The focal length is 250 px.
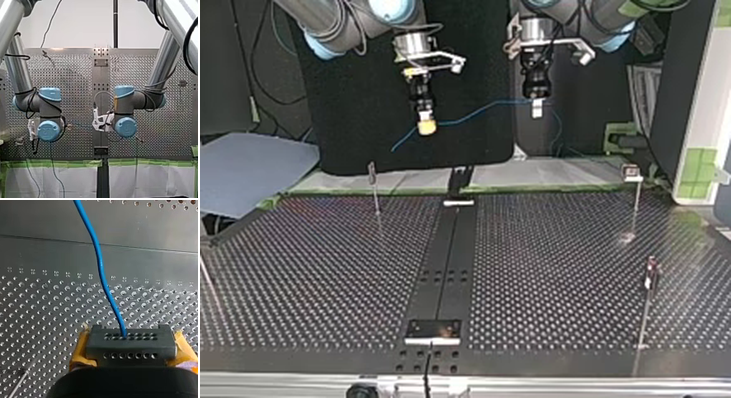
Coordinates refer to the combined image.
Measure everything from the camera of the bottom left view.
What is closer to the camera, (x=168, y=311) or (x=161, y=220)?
(x=161, y=220)

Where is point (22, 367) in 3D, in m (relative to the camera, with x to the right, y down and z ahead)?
(-0.149, 0.136, 0.508)

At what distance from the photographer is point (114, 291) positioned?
445 mm

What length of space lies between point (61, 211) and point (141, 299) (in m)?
0.199

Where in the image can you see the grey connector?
[132,348]

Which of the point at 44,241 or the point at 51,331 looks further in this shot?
the point at 51,331

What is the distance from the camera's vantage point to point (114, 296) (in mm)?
448

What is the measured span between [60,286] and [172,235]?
0.211m

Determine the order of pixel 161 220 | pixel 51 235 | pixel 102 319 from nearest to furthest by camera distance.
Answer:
1. pixel 161 220
2. pixel 51 235
3. pixel 102 319

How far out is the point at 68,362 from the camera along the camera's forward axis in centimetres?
49.5

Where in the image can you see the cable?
[101, 269]

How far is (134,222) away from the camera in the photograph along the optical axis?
1.342 feet

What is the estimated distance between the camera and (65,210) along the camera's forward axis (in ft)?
1.363

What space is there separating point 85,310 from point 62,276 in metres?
0.073

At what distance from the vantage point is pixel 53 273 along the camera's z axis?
1.468 feet

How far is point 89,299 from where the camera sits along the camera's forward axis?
1.502 feet

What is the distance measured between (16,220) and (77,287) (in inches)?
5.72

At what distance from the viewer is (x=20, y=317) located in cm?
47.7

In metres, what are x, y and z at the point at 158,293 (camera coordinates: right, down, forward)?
(0.107, -0.010, 0.438)
